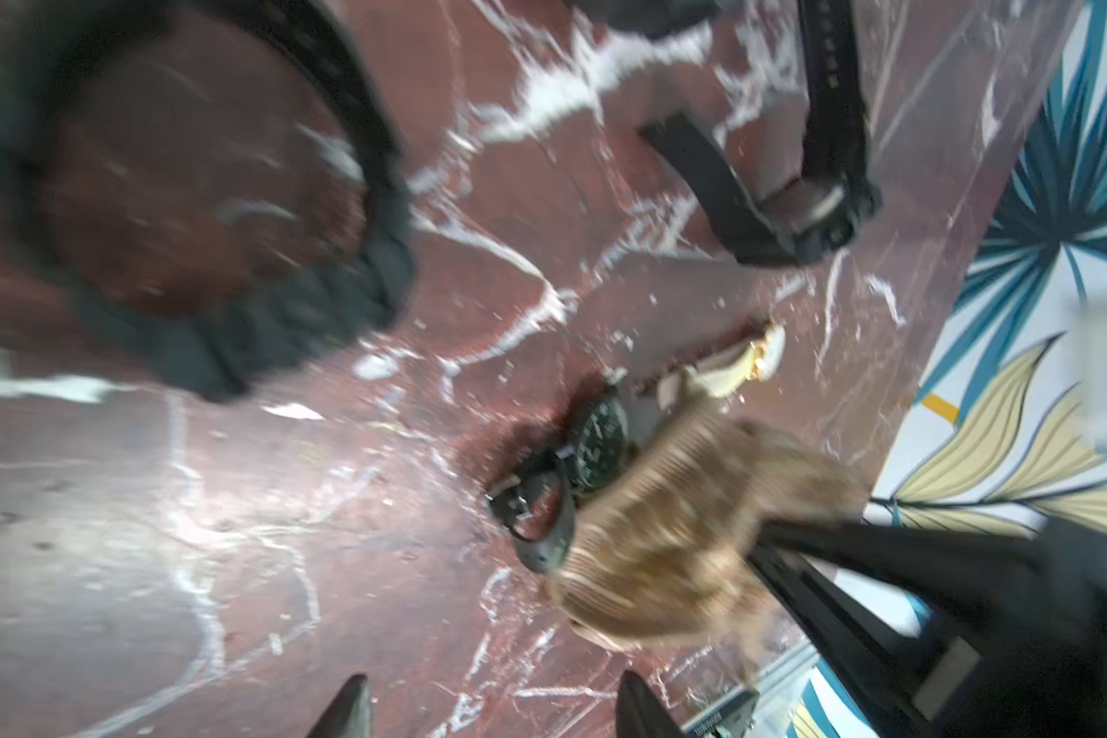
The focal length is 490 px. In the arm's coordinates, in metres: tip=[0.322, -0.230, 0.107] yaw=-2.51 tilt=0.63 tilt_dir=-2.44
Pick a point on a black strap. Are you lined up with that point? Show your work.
Black strap: pixel (227, 345)
Going straight down, the gripper lands at: (333, 486)
Error right in the picture ≈ -0.027 m
Error up in the picture ≈ 0.060 m
Picture right, in the arm's axes = (cos(yaw), sin(yaw)) = (cos(-2.51), sin(-2.51)) = (-0.807, -0.590)
Picture up, in the arm's axes = (-sin(yaw), cos(yaw)) = (0.590, -0.807)
Move = error right * picture right + error up * picture up = -0.027 * (-0.807, -0.590) + 0.060 * (0.590, -0.807) = (0.057, -0.032) m
New position = tip + move = (0.322, -0.230) + (0.057, -0.032) = (0.379, -0.262) m
Length of the move = sqrt(0.057^2 + (-0.032)^2) = 0.065 m
Lined up (within 0.02 m)? 0.065 >= 0.02, so no
